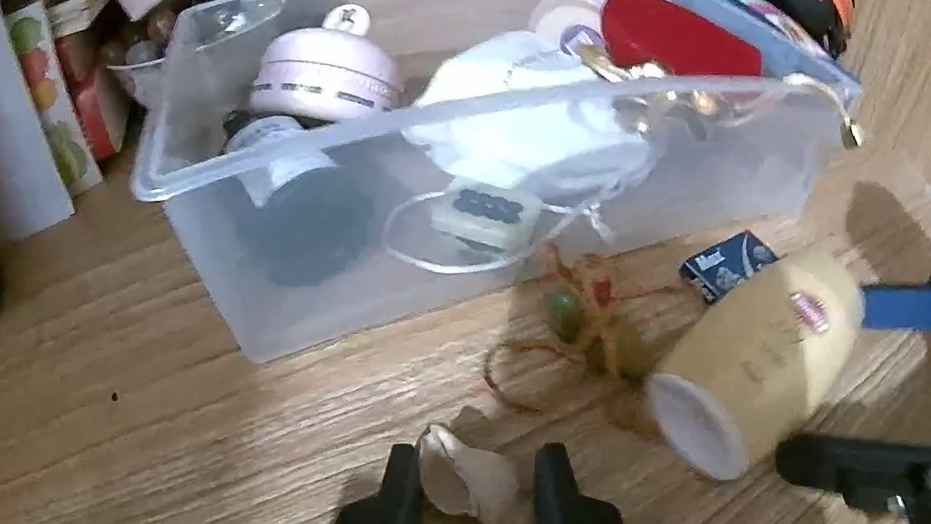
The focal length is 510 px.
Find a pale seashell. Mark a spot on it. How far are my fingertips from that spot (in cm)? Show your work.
Where the fingertips would meet: pixel (478, 465), depth: about 13.1 cm
Pale seashell: pixel (470, 485), depth: about 12.0 cm
Forward = object depth - fingertip depth = 12.0 - 13.1 = -1.1 cm
Right of the fingertips: about -0.2 cm
Down from the fingertips: about 0.2 cm
Straight-line distance = sqrt(forward^2 + right^2 + down^2) = sqrt((-1.1)^2 + (-0.2)^2 + 0.2^2) = 1.1 cm
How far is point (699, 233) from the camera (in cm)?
19.8
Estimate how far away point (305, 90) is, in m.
0.16
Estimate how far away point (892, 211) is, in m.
0.24
